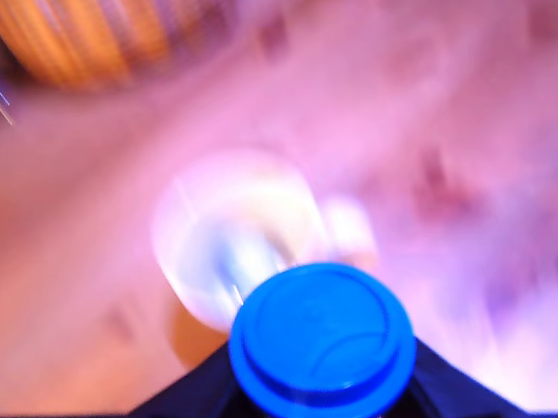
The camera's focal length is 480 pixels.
<question>Can you tell how far the small blue plastic capsule seen at column 322, row 340 is from the camera in centimeters? Reply in plain English.</question>
<answer>I'd say 7.9 cm.</answer>
<question>How far off is the point at column 85, row 239 from whoever took this picture in centimeters? Reply in plain English.</question>
<answer>Maybe 35.0 cm.</answer>
<question>Report the point-to-point distance between the point at column 192, row 121 and the point at column 85, row 239. In centimeters, please. Reply in plain English.</question>
<answer>~12.4 cm</answer>
<question>What's the distance from my viewpoint to the point at column 476, row 336 in centimeters? Reply in plain English.</question>
<answer>Approximately 27.6 cm.</answer>
<question>ok so the point at column 286, row 146 and the point at column 207, row 362, which one is further away from the camera in this shot
Reply in plain English.</question>
<answer>That's the point at column 286, row 146.</answer>
<question>Which is the closer of the two, the point at column 12, row 347 or the point at column 204, row 396? Reply in plain English.</question>
<answer>The point at column 204, row 396 sits closer.</answer>
<question>Range to the point at column 192, row 121 in centimeters? Reply in plain English.</question>
<answer>The point at column 192, row 121 sits about 39.6 cm away.</answer>
